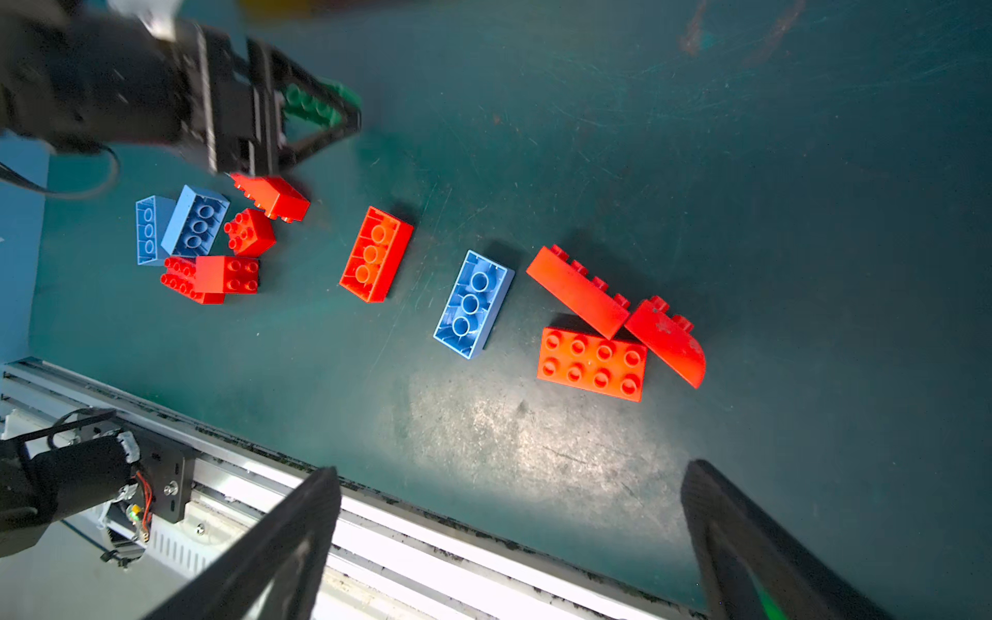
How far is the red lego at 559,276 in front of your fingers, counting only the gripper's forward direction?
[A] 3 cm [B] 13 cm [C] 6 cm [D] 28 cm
[B]
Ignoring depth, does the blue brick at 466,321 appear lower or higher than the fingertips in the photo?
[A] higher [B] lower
[A]
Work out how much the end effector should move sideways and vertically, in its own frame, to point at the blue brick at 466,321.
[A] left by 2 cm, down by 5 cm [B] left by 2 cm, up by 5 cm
[A]
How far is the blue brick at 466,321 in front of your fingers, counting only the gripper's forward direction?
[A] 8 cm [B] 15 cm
[B]
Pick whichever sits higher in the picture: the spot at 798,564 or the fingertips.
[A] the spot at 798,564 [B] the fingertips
[B]
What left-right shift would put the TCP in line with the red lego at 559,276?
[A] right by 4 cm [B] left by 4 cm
[A]
